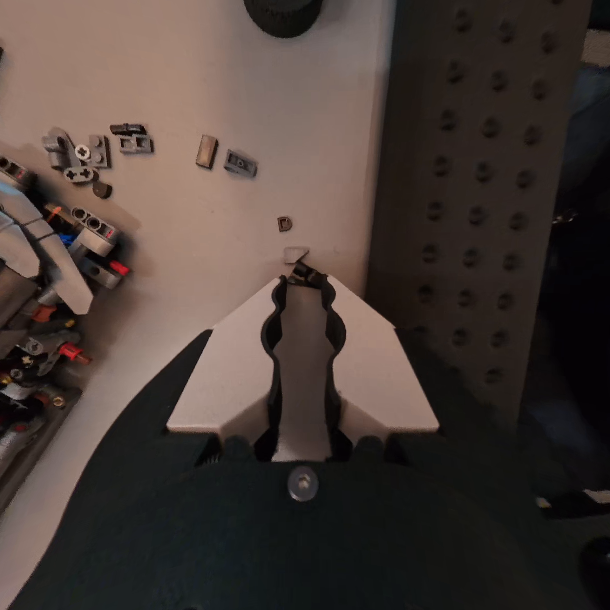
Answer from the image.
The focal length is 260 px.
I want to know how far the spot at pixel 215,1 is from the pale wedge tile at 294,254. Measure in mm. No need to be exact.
138
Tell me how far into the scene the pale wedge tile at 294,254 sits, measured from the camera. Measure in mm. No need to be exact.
151
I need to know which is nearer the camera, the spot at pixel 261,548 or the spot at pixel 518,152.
spot at pixel 261,548
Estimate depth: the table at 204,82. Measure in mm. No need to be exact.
140
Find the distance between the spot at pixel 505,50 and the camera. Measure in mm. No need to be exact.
125
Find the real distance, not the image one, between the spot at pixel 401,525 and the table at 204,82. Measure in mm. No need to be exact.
199
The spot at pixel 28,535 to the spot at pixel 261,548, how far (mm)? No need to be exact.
240
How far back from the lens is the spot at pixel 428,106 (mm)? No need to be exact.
128
